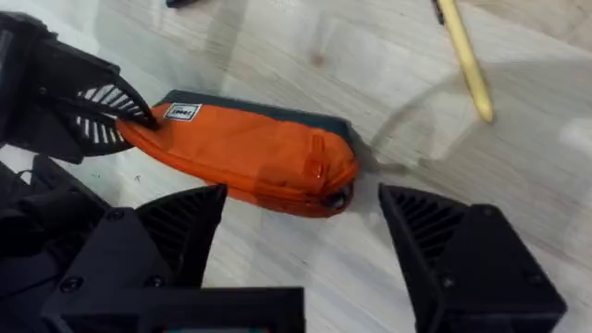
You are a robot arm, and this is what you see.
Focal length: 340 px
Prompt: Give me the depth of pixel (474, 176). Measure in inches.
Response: 10.8

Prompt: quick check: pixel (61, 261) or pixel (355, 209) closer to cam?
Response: pixel (355, 209)

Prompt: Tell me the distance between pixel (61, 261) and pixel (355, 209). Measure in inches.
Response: 16.7

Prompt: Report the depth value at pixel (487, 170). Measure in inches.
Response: 10.7

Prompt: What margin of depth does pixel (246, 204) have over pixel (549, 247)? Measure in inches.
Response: 4.4

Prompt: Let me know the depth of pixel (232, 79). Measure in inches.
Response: 13.8

